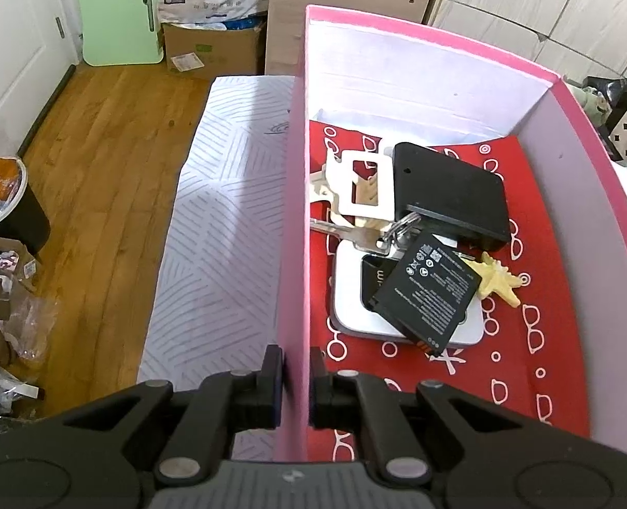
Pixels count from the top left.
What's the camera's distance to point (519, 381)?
About 0.207 m.
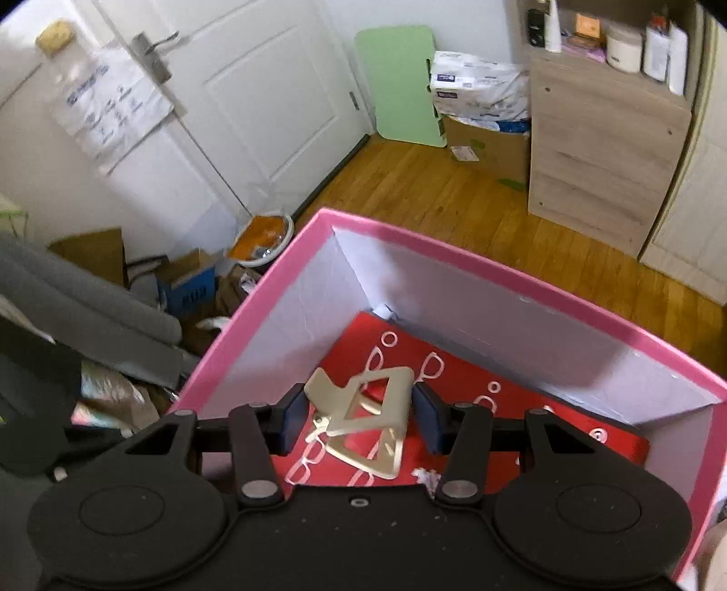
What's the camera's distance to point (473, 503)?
About 0.053 m.
